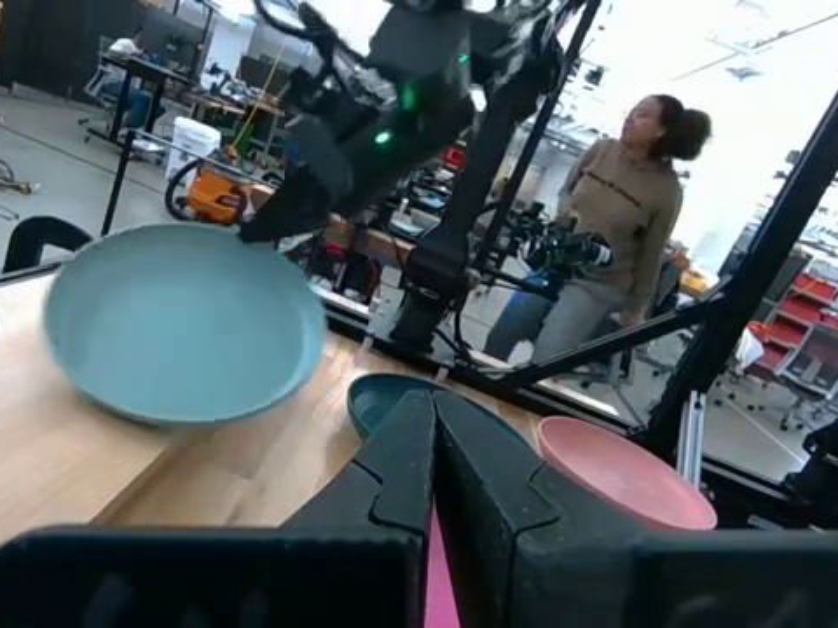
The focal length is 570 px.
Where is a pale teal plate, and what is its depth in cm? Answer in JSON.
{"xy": [185, 313], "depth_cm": 44.1}
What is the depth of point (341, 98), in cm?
42.5
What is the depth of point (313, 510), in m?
0.063
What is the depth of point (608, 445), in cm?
70.2
